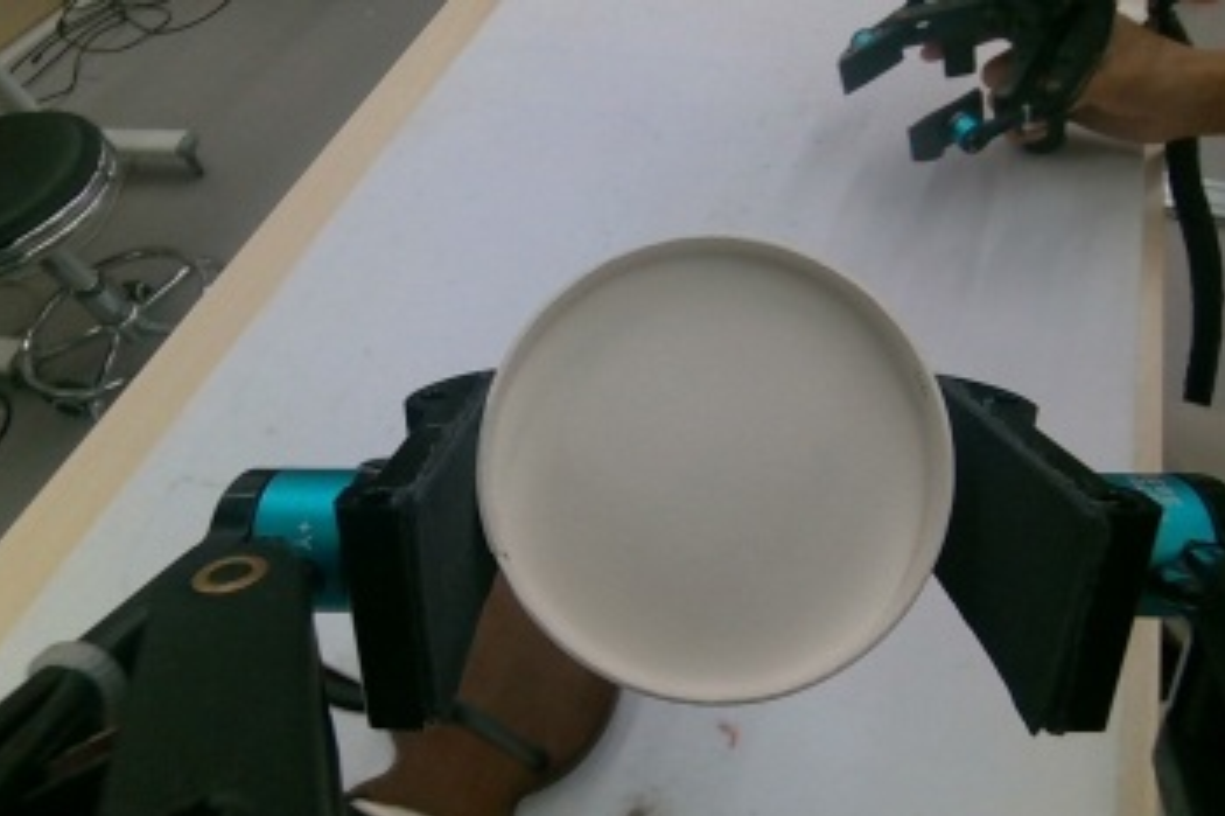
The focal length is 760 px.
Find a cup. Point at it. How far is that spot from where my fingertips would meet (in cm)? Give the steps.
Where the fingertips would meet: at (709, 470), depth ≈ 11.4 cm
Cup: at (715, 467), depth ≈ 8.9 cm
Forward = object depth − fingertip depth = 8.9 − 11.4 = -2.5 cm
Right of the fingertips ≈ -0.1 cm
Down from the fingertips ≈ -0.2 cm
Straight-line distance = √(forward² + right² + down²) = √((-2.5)² + (-0.1)² + (-0.2)²) = 2.5 cm
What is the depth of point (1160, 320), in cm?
39.9
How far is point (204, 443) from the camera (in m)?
0.431
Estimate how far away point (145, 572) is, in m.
0.390
